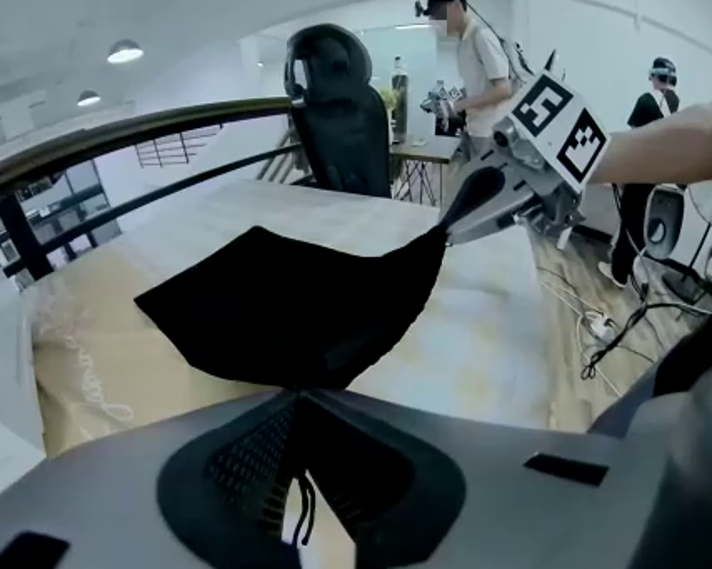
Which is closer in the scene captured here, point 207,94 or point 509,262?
point 509,262

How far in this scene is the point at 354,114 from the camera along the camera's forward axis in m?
0.477

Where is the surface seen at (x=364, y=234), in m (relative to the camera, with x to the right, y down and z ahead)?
(0.016, -0.085, 0.430)

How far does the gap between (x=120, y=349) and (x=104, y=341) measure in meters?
0.036

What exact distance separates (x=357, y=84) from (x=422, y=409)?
54.5 cm

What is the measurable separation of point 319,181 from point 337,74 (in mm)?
412

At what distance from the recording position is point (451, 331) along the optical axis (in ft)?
0.881

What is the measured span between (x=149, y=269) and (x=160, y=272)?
35 mm

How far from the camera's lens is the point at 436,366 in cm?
23.4

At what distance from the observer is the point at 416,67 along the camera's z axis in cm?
350.5

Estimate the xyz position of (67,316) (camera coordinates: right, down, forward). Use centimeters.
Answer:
(-40.9, 5.7, 21.7)

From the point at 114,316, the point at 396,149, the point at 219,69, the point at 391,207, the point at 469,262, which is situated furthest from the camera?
the point at 219,69

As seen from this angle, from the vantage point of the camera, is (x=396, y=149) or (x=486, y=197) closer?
(x=486, y=197)

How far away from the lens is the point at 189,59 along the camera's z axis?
2.711m

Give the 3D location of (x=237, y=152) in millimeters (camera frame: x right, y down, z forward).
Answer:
(-1330, -1560, 2489)

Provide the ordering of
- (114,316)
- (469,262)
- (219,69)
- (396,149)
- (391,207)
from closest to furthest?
(114,316) → (469,262) → (391,207) → (396,149) → (219,69)

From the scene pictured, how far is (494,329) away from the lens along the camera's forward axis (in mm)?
272

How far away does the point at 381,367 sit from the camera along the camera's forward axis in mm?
229

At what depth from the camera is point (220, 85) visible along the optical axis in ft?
9.882

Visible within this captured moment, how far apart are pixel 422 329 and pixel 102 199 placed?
24.478 feet

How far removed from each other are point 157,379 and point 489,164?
0.408 metres

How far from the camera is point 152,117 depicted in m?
0.472

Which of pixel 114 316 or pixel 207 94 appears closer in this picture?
pixel 114 316
